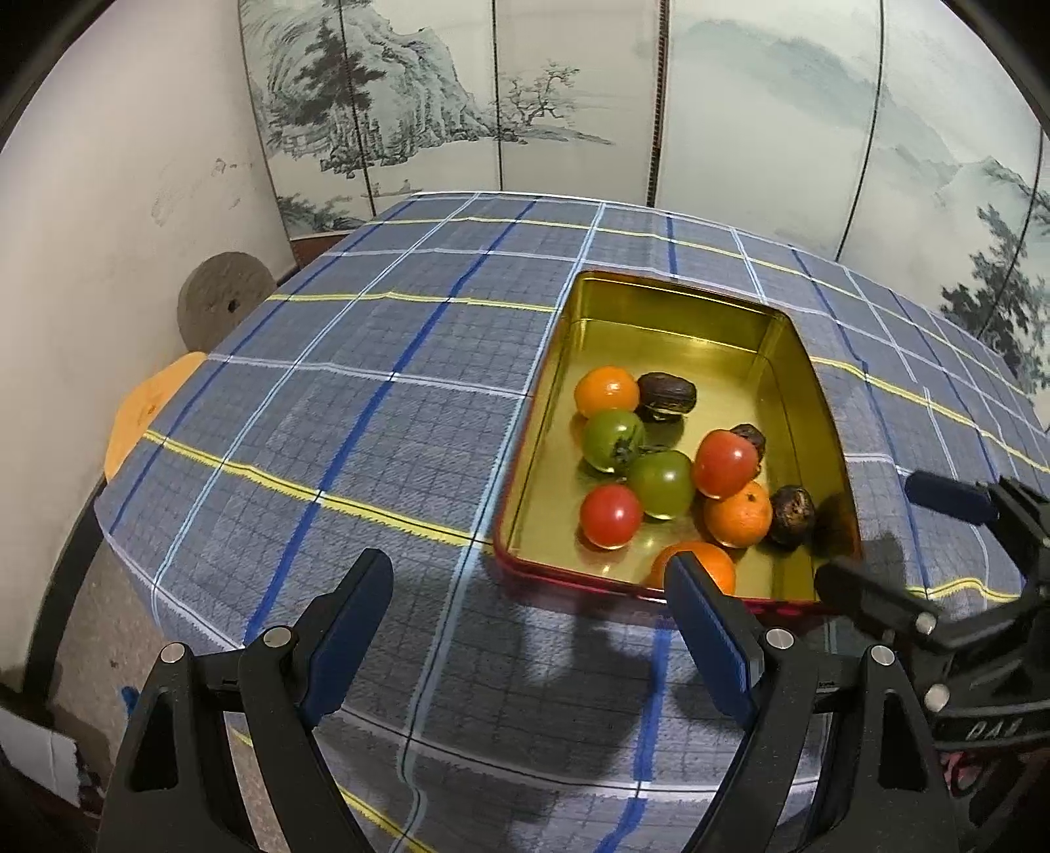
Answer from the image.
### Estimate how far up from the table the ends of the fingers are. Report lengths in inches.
The tool tip's height over the table is 2.7 inches.

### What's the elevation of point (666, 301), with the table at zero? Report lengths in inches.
Relative to the table, the height of point (666, 301) is 1.3 inches.

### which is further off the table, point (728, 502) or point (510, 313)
The one that's higher is point (728, 502).

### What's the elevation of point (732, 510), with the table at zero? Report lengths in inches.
Relative to the table, the height of point (732, 510) is 1.0 inches.

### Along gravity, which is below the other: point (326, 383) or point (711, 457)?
Of point (326, 383) and point (711, 457), point (326, 383) is lower.

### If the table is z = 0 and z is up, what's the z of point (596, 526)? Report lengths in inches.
Relative to the table, the height of point (596, 526) is 0.9 inches.

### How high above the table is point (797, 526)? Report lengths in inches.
Relative to the table, the height of point (797, 526) is 0.7 inches.

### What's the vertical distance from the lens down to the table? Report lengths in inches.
The camera is 7.6 inches above the table.

